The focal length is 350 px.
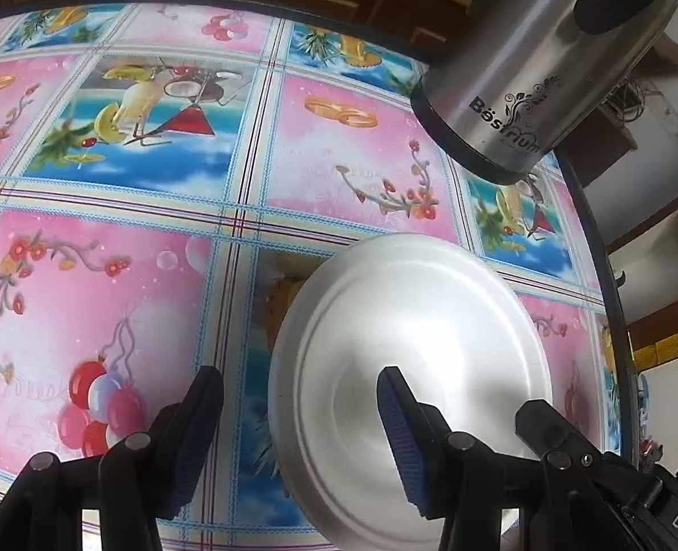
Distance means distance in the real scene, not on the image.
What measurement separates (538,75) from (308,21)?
0.711 feet

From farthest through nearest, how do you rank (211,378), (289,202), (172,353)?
(289,202)
(172,353)
(211,378)

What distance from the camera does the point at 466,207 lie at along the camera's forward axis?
9.15 inches

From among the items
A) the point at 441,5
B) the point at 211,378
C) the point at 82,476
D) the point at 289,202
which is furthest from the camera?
the point at 441,5

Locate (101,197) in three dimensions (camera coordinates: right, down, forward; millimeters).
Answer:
(-117, -40, 142)

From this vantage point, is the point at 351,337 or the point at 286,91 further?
the point at 286,91

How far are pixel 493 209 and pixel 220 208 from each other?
19.6 cm

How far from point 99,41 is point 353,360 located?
30.4cm

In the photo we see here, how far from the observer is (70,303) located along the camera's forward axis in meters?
0.118

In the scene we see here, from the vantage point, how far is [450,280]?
148 millimetres

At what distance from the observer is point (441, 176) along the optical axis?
9.30 inches

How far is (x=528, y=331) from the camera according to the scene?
0.481 feet

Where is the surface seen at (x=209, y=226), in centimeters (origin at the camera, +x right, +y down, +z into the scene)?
(-6.2, -2.4, 15.8)

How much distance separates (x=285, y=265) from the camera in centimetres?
16.4

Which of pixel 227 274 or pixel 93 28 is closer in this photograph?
pixel 227 274

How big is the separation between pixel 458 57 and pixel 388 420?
0.247 m

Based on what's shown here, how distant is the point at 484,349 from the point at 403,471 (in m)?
0.089

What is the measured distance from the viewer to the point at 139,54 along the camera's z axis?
0.625 ft

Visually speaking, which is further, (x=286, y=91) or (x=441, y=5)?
(x=441, y=5)

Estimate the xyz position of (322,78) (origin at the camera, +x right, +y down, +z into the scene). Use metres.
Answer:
(-0.009, -0.153, 0.240)

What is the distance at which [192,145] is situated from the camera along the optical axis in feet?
0.569

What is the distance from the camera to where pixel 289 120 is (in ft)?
0.679

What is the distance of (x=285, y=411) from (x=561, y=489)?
0.079 m
